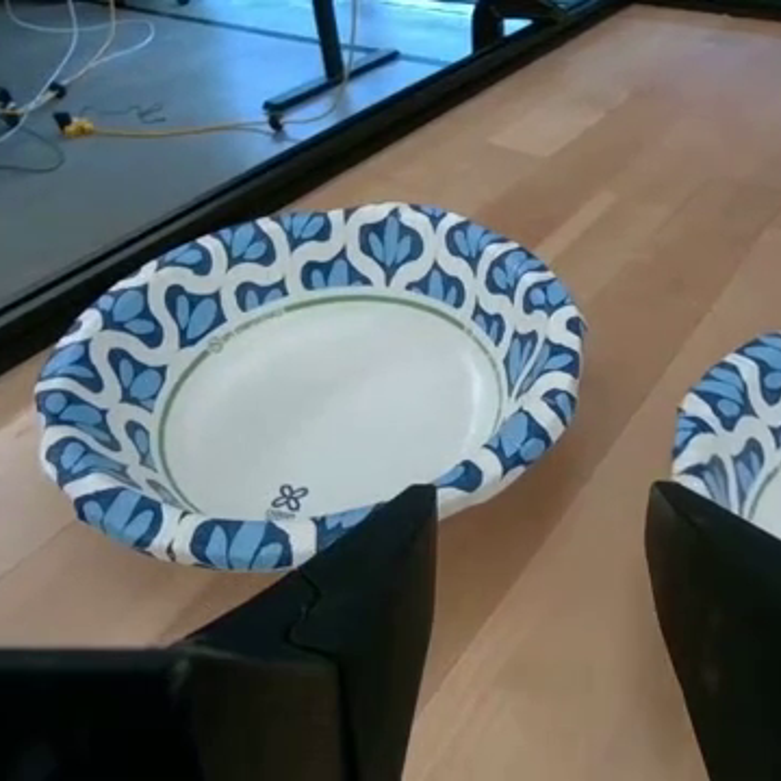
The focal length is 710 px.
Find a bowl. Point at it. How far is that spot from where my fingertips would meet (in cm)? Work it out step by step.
Where the fingertips would meet: at (546, 522), depth ≈ 11.0 cm
Bowl: at (328, 361), depth ≈ 28.2 cm
Ahead = object depth - fingertip depth = 28.2 - 11.0 = 17.2 cm
Right of the fingertips ≈ -7.1 cm
Down from the fingertips ≈ -3.4 cm
Distance = sqrt(ahead^2 + right^2 + down^2) = sqrt(17.2^2 + (-7.1)^2 + (-3.4)^2) = 18.9 cm
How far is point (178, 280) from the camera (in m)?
0.28
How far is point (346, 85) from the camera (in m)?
2.12
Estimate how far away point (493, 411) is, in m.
0.26
